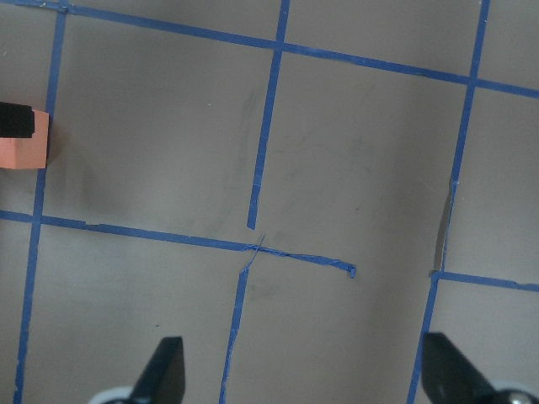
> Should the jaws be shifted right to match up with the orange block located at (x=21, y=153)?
No.
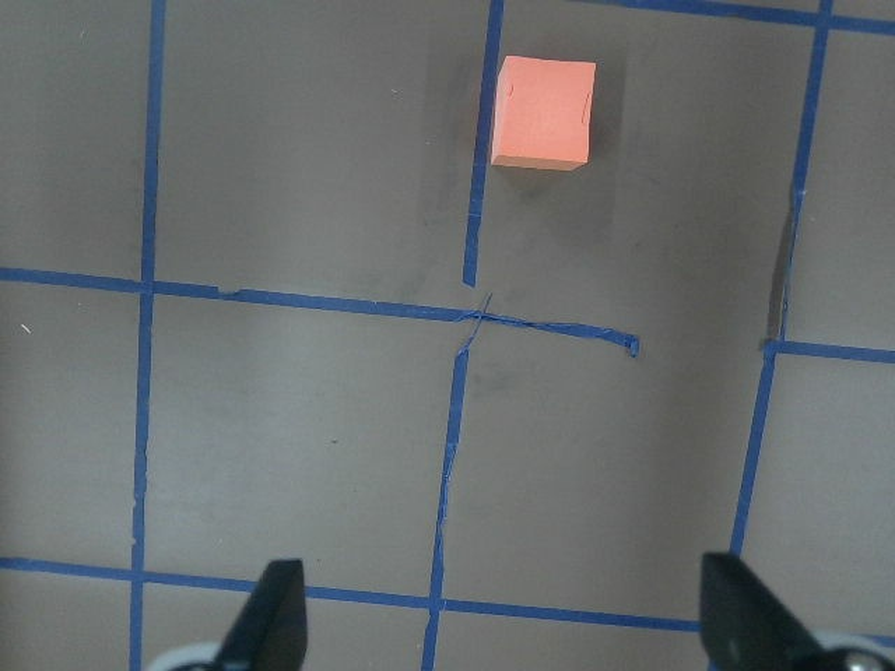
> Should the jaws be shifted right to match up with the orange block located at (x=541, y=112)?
Yes.
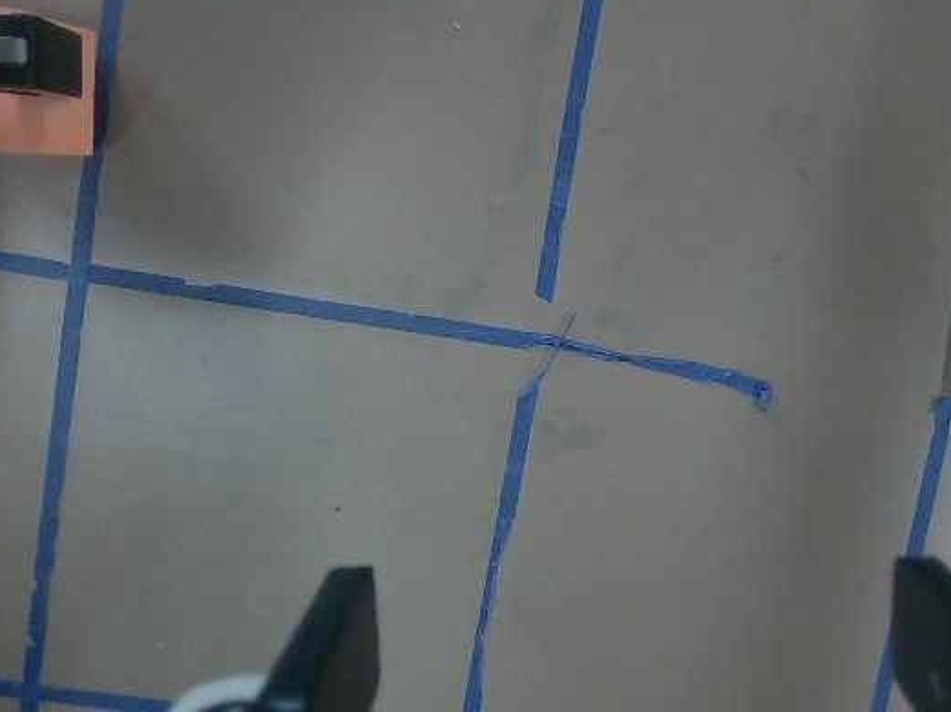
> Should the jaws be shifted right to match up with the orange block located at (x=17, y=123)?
No.
